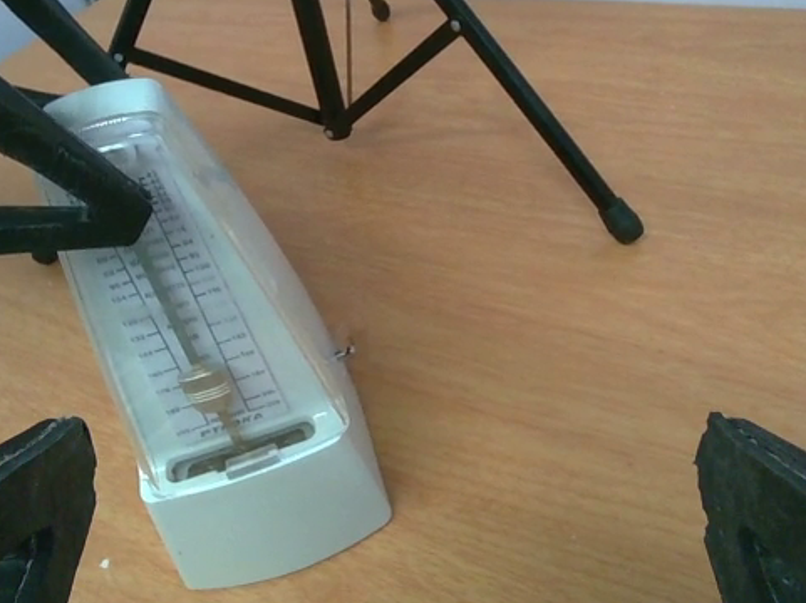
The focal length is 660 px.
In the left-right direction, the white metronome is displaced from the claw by 6.0 cm left.
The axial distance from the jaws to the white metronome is 11.2 cm.
